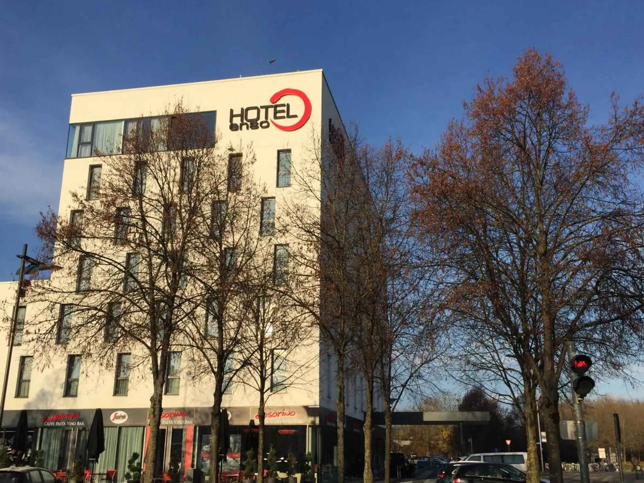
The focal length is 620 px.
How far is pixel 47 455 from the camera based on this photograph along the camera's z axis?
35438 mm

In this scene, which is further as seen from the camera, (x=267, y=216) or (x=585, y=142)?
(x=267, y=216)

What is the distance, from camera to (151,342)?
18377 millimetres

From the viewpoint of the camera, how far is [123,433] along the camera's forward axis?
34.6m

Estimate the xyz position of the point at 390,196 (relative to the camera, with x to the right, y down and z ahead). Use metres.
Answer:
(2.28, -1.51, 20.76)

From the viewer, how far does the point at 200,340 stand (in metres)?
23.0

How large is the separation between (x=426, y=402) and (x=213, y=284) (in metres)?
16.9

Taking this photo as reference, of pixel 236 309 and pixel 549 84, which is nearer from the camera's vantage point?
pixel 549 84

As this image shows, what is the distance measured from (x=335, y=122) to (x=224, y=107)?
7376 millimetres

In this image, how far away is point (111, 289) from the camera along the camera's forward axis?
20.4m

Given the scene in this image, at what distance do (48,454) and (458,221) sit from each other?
1213 inches

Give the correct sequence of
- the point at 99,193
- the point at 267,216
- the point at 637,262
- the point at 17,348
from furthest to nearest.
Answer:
the point at 17,348
the point at 267,216
the point at 99,193
the point at 637,262

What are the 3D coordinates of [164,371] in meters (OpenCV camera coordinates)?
(-4.56, 3.79, 17.99)

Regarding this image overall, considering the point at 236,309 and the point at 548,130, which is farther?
the point at 236,309

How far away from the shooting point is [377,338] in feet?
65.9

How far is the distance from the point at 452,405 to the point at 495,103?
3509cm

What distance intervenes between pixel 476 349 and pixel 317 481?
49.3 ft

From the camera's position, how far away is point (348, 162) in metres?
20.2

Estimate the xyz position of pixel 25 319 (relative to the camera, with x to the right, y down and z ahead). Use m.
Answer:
(-17.51, 4.63, 36.71)

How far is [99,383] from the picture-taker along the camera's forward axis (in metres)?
35.9

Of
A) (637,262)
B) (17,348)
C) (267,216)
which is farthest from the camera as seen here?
(17,348)

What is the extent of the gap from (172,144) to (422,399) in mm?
15344

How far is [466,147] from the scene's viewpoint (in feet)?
53.8
